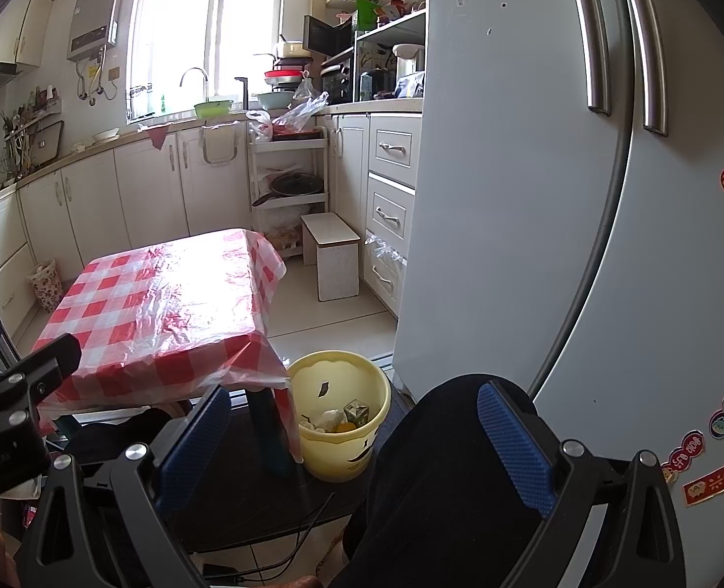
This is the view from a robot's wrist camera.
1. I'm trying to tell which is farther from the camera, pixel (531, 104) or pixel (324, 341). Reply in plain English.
Measured from the camera, the farther of pixel (531, 104) and pixel (324, 341) is pixel (324, 341).
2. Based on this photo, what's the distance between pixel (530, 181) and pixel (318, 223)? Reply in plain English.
The segment joining pixel (530, 181) and pixel (318, 223) has a length of 107.7 centimetres.
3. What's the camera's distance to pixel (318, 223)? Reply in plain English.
The distance between the lens and pixel (318, 223) is 132.2 centimetres.
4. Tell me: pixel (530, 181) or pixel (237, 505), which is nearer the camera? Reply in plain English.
Between pixel (530, 181) and pixel (237, 505), the lens is nearest to pixel (530, 181).
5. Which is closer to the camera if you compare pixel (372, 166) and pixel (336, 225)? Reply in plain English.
From the camera's viewpoint, the closer of pixel (372, 166) and pixel (336, 225) is pixel (372, 166).
